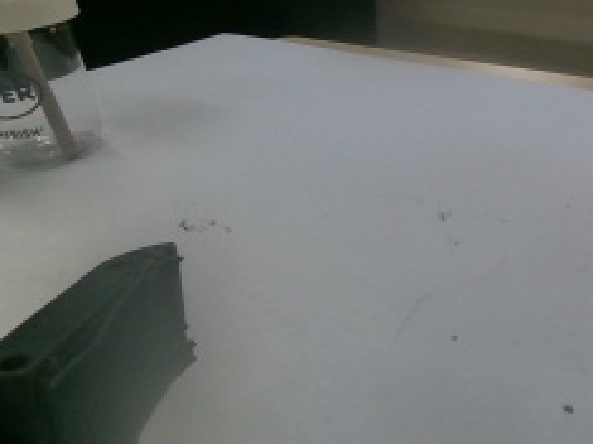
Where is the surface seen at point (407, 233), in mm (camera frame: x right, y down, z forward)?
(54, 5, 261)

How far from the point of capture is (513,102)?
393mm

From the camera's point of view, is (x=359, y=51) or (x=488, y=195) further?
(x=359, y=51)

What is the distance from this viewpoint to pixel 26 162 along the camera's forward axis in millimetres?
387

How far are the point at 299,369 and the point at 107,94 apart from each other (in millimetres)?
400

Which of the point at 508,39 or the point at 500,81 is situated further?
the point at 508,39

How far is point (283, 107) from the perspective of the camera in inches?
17.28

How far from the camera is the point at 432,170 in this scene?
0.315m

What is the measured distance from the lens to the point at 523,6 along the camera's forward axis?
1.403 m

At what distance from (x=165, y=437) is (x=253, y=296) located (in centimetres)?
7.1

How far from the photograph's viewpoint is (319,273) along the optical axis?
9.57 inches

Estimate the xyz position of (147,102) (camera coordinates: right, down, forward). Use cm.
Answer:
(-12.3, -10.1, 48.8)

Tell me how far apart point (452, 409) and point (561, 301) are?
0.234 feet

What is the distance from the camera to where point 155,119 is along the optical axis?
1.455 ft

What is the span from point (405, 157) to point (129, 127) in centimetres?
21.7

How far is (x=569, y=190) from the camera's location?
27.5cm

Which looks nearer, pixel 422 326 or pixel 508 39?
pixel 422 326

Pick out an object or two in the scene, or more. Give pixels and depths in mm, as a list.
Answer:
- jar [6, 59]: 346 mm
